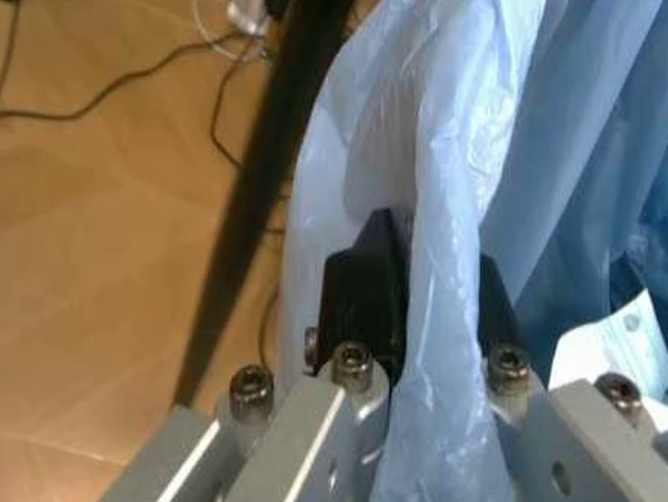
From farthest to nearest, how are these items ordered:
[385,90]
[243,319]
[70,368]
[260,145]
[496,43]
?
[243,319] > [70,368] > [260,145] > [385,90] > [496,43]

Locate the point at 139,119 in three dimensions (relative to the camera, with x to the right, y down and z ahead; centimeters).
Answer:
(-40.3, -20.5, 106.5)

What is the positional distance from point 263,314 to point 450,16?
0.868 m

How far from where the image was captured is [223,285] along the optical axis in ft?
1.799

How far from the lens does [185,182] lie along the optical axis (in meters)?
1.037

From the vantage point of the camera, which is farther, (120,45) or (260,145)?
(120,45)

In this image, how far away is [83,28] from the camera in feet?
3.689

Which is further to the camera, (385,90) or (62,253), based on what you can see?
(62,253)

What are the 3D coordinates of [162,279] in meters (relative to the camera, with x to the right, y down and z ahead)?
(-0.310, 0.039, 0.931)

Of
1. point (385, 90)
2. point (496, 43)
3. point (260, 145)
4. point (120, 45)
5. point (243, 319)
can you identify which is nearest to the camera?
point (496, 43)

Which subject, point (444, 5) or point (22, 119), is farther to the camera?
point (22, 119)

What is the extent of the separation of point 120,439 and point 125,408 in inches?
1.51

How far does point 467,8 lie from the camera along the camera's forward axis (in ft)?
0.358

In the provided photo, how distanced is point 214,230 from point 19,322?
0.343 metres

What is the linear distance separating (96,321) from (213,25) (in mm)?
649

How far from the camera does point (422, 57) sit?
0.372 ft

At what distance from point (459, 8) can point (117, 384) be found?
0.835 m

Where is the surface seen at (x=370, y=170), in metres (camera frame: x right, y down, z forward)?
(0.010, -0.016, 0.136)

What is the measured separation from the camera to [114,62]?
3.637ft

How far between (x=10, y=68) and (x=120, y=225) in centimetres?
34.9

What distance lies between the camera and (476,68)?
104mm

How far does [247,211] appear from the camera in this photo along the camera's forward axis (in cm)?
48.6

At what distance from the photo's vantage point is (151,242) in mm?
955
